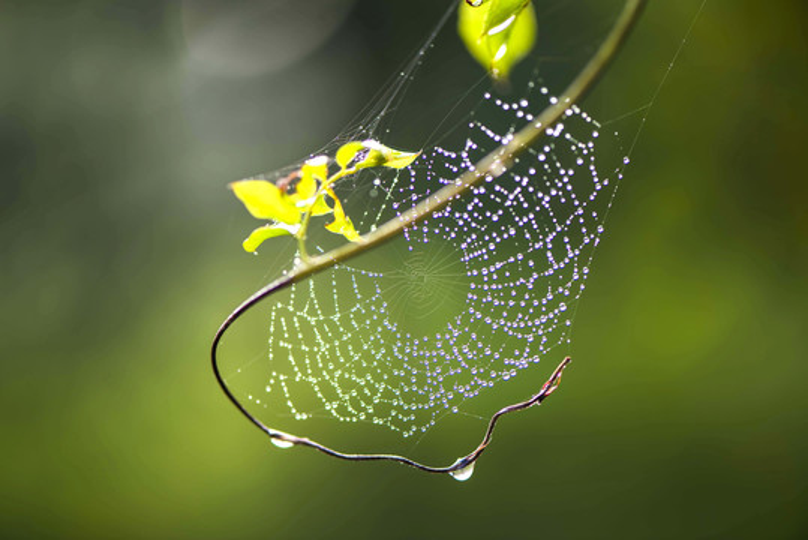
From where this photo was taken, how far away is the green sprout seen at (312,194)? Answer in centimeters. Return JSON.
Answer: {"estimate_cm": 17.0}
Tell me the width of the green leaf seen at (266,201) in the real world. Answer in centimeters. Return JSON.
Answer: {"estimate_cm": 0.6}
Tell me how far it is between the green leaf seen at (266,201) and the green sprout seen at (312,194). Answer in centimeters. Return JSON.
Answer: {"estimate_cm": 0.9}
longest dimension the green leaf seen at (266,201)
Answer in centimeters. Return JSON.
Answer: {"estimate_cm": 1.3}
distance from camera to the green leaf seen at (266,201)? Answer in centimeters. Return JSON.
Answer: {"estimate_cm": 16.5}
